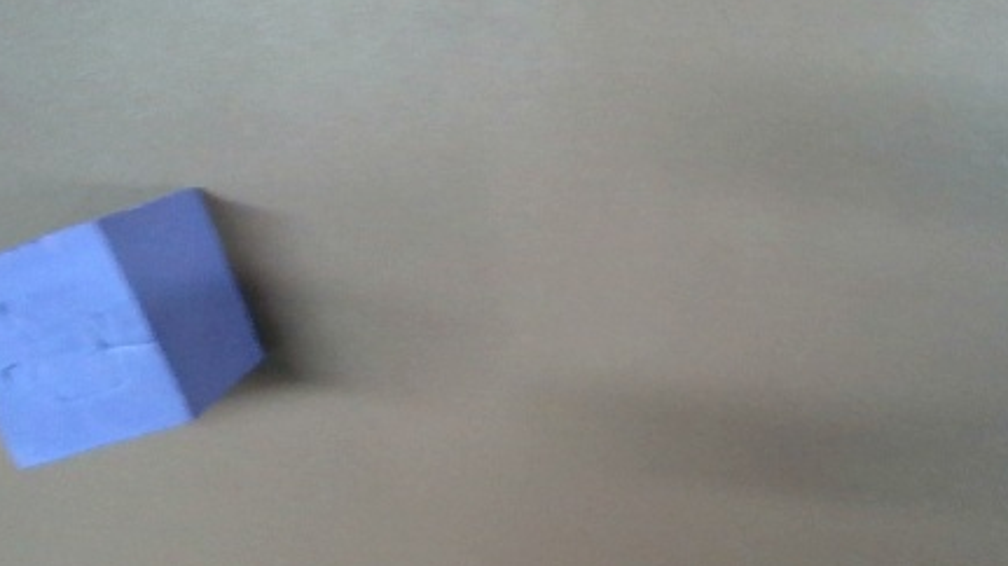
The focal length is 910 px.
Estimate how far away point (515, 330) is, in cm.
31.0
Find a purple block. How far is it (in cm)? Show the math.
Pixel: (90, 328)
Endpoints: (61, 229), (131, 437)
Span in the image = sqrt((131 - 61)^2 + (437 - 229)^2) = 219 px
Physical span ≈ 6.2 cm
Distance from the camera = focal length * physical span / span in the image = 910 * 6.2 / 219 = 25.8 cm
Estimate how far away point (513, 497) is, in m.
0.332
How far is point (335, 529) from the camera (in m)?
0.340
